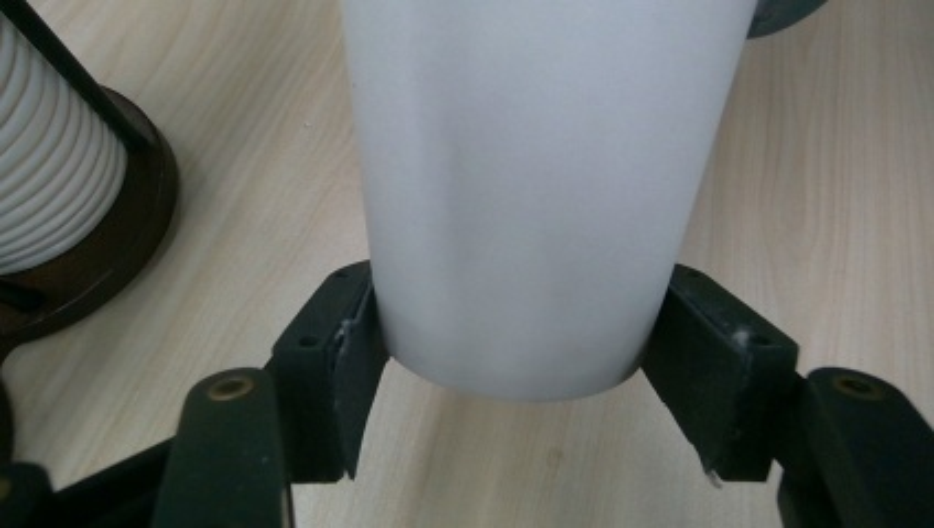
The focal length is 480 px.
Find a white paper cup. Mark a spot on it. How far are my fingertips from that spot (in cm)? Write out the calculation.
Where the fingertips would meet: at (508, 295), depth ≈ 11.4 cm
White paper cup: at (540, 104), depth ≈ 5.4 cm
Ahead = object depth − fingertip depth = 5.4 − 11.4 = -6.0 cm
Right of the fingertips ≈ -0.1 cm
Down from the fingertips ≈ -2.6 cm
Distance = √(ahead² + right² + down²) = √((-6.0)² + (-0.1)² + (-2.6)²) = 6.5 cm
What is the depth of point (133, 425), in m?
0.152
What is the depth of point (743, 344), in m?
0.070
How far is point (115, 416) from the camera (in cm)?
15.3
